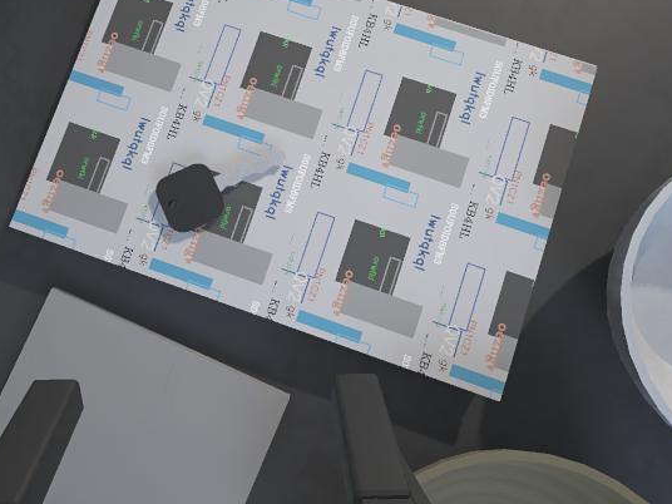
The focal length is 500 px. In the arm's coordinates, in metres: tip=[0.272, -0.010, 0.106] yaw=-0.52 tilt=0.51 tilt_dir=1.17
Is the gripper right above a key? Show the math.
Key: pixel (206, 191)
Where the gripper would land: (259, 317)
Error right in the image ≈ -0.019 m
Error up in the image ≈ 0.049 m
Image right, in the arm's axes = (cos(yaw), sin(yaw)) = (cos(-0.52), sin(-0.52)) = (0.868, -0.497)
Image up, in the arm's axes = (-sin(yaw), cos(yaw)) = (0.497, 0.868)
Move = error right × image right + error up × image up = -0.019 × (0.868, -0.497) + 0.049 × (0.497, 0.868) = (0.008, 0.052) m
Goal = tip + move = (0.272, -0.010) + (0.008, 0.052) = (0.280, 0.042) m
Length of the move = √(0.008² + 0.052²) = 0.053 m
Lined up (within 0.02 m)? 0.053 ≥ 0.02, so no
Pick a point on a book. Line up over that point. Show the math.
Book: pixel (365, 137)
Where the gripper would land: (259, 317)
Error right in the image ≈ 0.043 m
Error up in the image ≈ 0.070 m
Image right, in the arm's axes = (cos(yaw), sin(yaw)) = (cos(-0.52), sin(-0.52)) = (0.868, -0.497)
Image up, in the arm's axes = (-sin(yaw), cos(yaw)) = (0.497, 0.868)
Move = error right × image right + error up × image up = 0.043 × (0.868, -0.497) + 0.070 × (0.497, 0.868) = (0.072, 0.039) m
Goal = tip + move = (0.272, -0.010) + (0.072, 0.039) = (0.344, 0.029) m
Length of the move = √(0.072² + 0.039²) = 0.082 m
Already lined up (within 0.02 m)? 0.082 ≥ 0.02, so no
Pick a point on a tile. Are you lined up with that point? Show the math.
Tile: pixel (139, 413)
Where the gripper would land: (259, 317)
Error right in the image ≈ -0.046 m
Error up in the image ≈ -0.036 m
Image right, in the arm's axes = (cos(yaw), sin(yaw)) = (cos(-0.52), sin(-0.52)) = (0.868, -0.497)
Image up, in the arm's axes = (-sin(yaw), cos(yaw)) = (0.497, 0.868)
Move = error right × image right + error up × image up = -0.046 × (0.868, -0.497) + (-0.036) × (0.497, 0.868) = (-0.058, -0.008) m
Goal = tip + move = (0.272, -0.010) + (-0.058, -0.008) = (0.214, -0.018) m
Length of the move = √((-0.058)² + (-0.008)²) = 0.059 m
Lined up (within 0.02 m)? 0.059 ≥ 0.02, so no
